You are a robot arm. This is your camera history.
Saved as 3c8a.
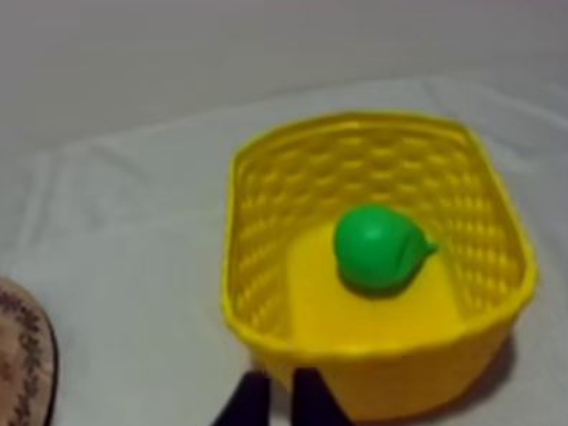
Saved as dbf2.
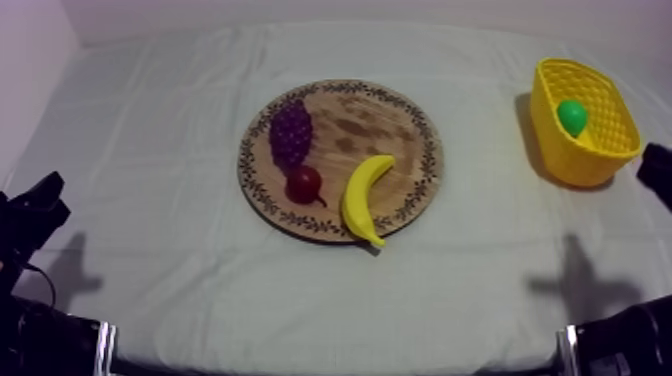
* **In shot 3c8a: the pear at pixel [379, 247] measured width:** 71 mm
